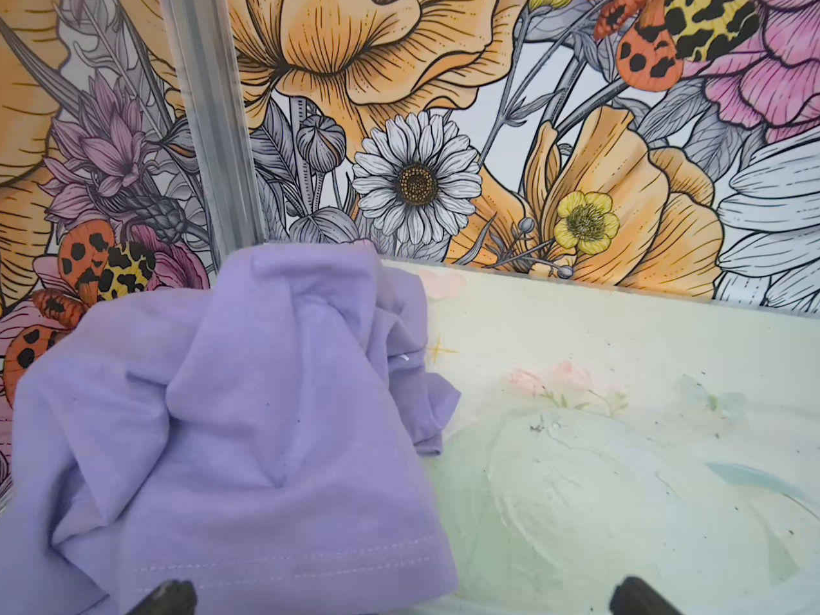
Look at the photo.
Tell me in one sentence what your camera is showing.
A crumpled lavender cloth rests on a pale, faintly patterned surface in front of a backdrop printed with large, colorful flowers.
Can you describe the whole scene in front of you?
A rumpled purple cloth with a stitched hem lies on the left side of a pale cream and green surface that has faint floral markings and small dark specks. Behind it stand panels printed with bold orange, pink, white and purple flowers, along with spotted orange-and-yellow butterfly-like shapes. A grey vertical strip runs between the panels, and two dark, blurry tips poke in at the bottom edge.
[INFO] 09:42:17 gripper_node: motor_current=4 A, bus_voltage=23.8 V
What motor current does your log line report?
The log line reports a motor current of 4 A.
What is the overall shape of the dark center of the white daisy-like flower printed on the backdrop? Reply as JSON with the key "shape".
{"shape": "round"}
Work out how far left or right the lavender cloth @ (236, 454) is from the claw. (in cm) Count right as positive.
-6.2
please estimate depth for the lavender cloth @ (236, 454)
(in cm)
16.6
